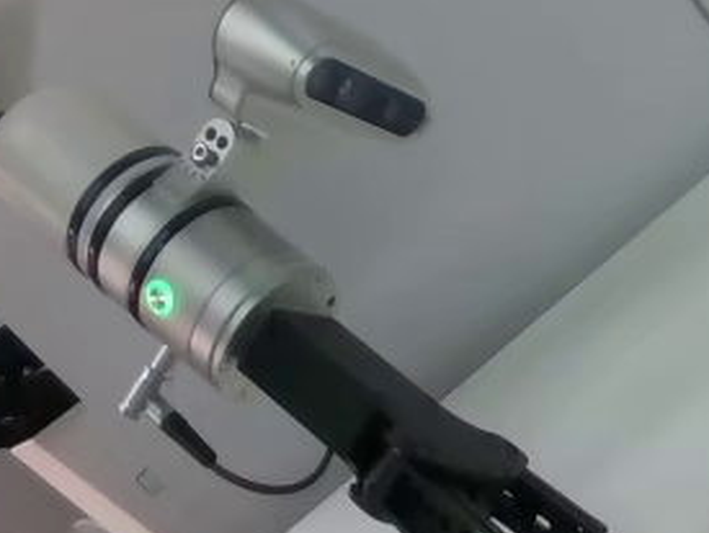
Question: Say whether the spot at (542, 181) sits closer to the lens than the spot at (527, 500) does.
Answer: No.

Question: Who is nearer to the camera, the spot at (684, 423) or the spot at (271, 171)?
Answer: spot at (684, 423)

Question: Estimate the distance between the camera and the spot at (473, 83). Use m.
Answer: 0.844

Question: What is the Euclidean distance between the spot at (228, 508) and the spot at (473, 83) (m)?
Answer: 0.274

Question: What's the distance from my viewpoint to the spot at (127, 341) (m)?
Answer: 0.850

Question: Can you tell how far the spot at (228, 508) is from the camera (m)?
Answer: 0.890

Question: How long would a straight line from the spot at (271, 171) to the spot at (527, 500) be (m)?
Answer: 0.371

